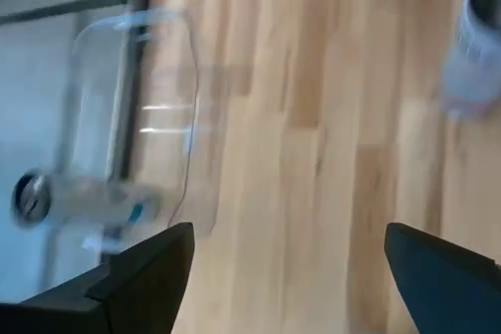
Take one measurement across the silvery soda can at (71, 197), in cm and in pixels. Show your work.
True size: about 15.8 cm
Edge pixels: (12, 197), (158, 197)
Size in pixels = 158 - 12 = 146 px
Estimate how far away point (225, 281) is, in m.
0.398
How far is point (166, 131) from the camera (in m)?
0.455
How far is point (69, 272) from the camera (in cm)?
50.4
